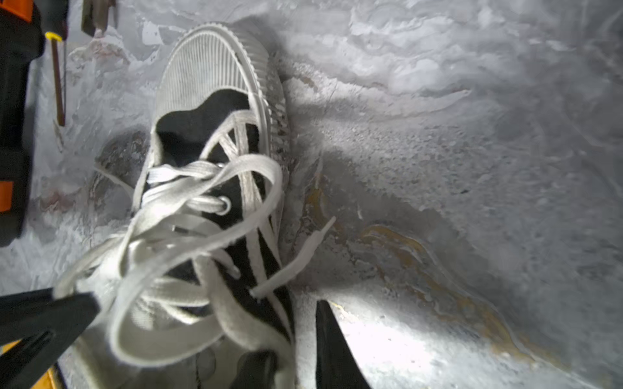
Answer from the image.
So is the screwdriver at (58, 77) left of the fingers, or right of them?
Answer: Left
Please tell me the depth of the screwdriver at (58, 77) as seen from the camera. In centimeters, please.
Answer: ~26.1 cm
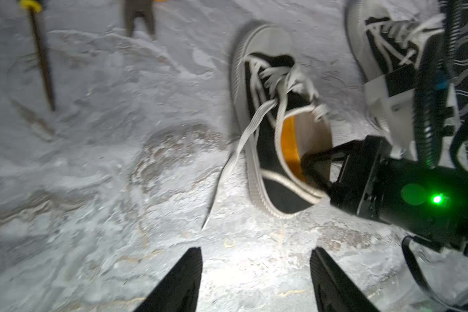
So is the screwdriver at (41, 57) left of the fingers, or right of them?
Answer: Left
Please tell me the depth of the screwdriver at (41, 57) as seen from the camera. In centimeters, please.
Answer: ~19.0 cm
